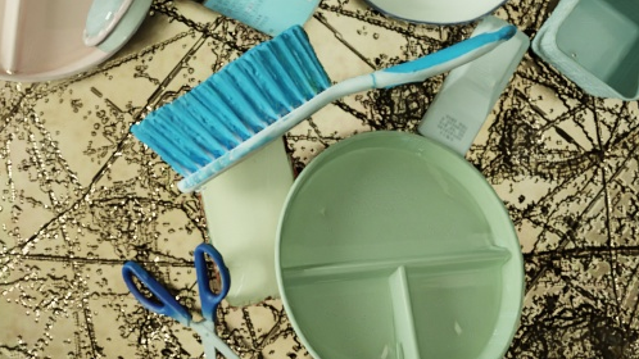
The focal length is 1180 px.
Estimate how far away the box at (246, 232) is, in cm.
99.7
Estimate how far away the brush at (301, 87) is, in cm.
96.1
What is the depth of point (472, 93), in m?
1.026
